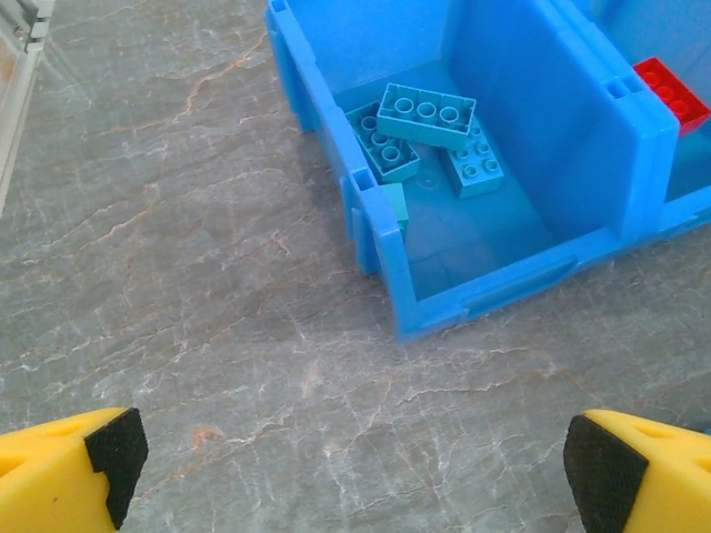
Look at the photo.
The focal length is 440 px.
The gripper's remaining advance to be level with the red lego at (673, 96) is 0.29 meters.
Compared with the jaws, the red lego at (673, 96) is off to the right.
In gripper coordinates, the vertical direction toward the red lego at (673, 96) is up.
